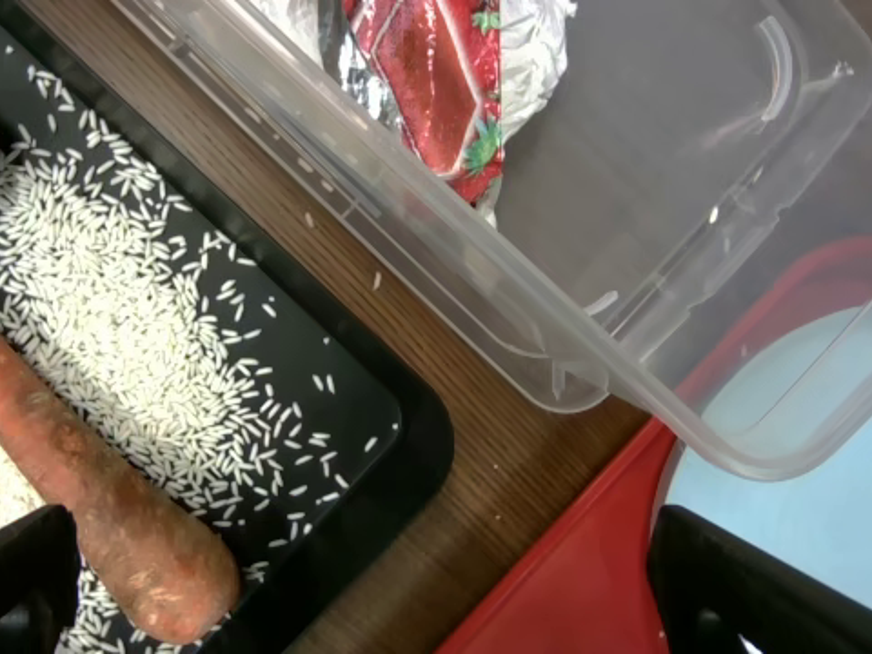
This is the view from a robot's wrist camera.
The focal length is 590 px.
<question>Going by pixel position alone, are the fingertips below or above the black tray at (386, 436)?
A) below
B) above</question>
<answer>A)</answer>
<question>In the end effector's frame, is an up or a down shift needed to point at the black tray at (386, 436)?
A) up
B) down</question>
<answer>B)</answer>
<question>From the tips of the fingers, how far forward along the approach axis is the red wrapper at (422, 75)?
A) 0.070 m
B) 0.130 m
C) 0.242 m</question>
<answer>B)</answer>
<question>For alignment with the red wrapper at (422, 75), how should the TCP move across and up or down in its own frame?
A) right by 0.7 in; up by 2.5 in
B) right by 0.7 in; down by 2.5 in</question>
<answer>A)</answer>
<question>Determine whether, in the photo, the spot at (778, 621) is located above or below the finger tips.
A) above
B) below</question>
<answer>B)</answer>
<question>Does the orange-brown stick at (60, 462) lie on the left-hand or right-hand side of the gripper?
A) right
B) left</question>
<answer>B)</answer>
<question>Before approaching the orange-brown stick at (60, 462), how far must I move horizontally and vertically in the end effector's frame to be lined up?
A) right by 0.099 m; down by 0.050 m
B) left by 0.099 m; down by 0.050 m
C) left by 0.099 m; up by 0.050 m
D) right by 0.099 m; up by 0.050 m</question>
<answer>B)</answer>
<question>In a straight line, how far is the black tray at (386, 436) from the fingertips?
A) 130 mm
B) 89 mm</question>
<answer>A)</answer>
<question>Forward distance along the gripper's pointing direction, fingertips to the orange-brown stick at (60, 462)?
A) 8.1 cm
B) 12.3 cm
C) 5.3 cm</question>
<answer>A)</answer>
